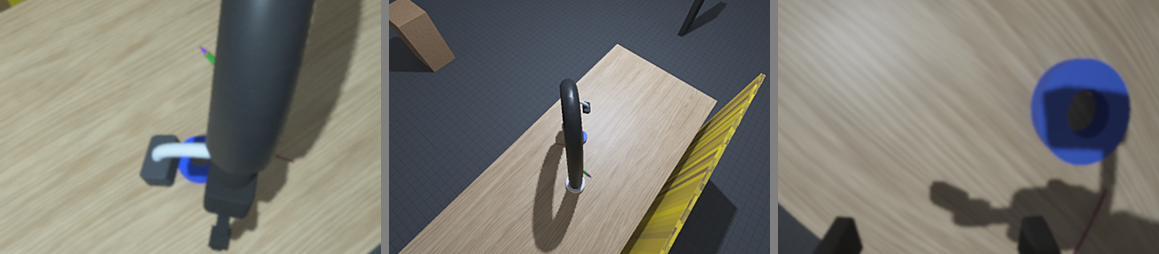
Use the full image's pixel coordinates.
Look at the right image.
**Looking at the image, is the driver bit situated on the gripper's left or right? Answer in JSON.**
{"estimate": "right"}

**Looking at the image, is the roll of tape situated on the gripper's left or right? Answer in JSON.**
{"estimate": "right"}

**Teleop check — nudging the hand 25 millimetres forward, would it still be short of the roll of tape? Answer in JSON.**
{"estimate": true}

